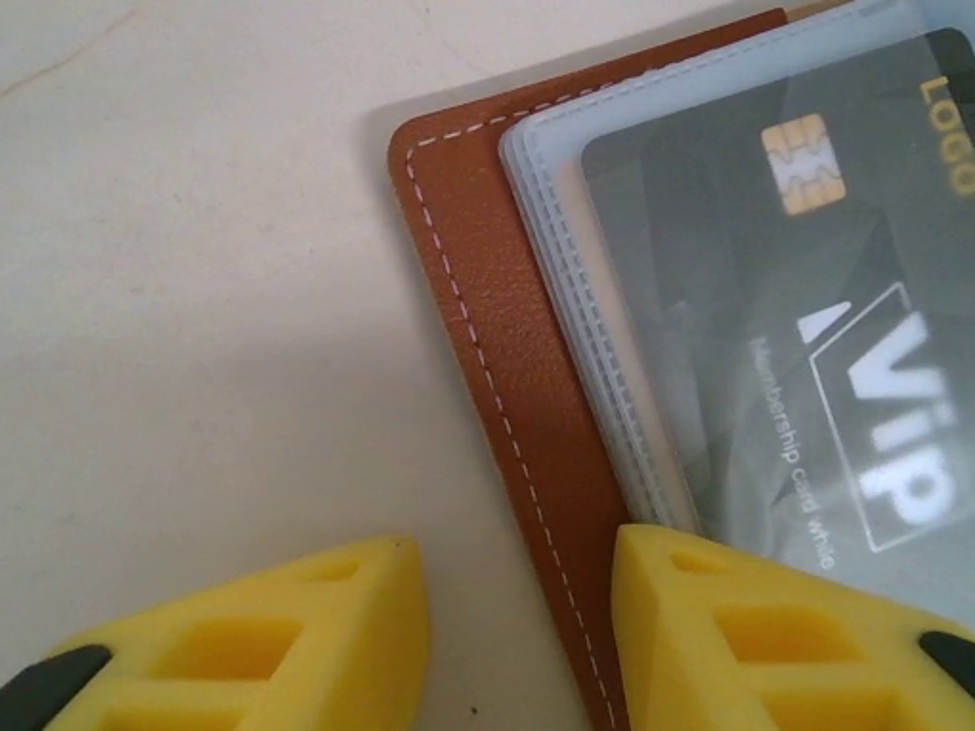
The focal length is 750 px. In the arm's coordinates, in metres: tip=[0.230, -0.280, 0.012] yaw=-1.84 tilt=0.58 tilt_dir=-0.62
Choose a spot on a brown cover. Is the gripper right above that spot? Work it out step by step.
Brown cover: at (446, 169)
Spot straight below the gripper: (512, 562)
Offset right in the image ≈ -0.009 m
Offset up in the image ≈ 0.048 m
Image right, in the arm's axes = (cos(yaw), sin(yaw)) = (cos(-1.84), sin(-1.84)) = (-0.266, -0.964)
Image up, in the arm's axes = (-sin(yaw), cos(yaw)) = (0.964, -0.266)
Move = offset right × image right + offset up × image up = -0.009 × (-0.266, -0.964) + 0.048 × (0.964, -0.266) = (0.049, -0.004) m
Goal = tip + move = (0.230, -0.280) + (0.049, -0.004) = (0.279, -0.284) m
Length of the move = √(0.049² + (-0.004)²) = 0.049 m
Lined up (within 0.02 m)? 0.049 ≥ 0.02, so no
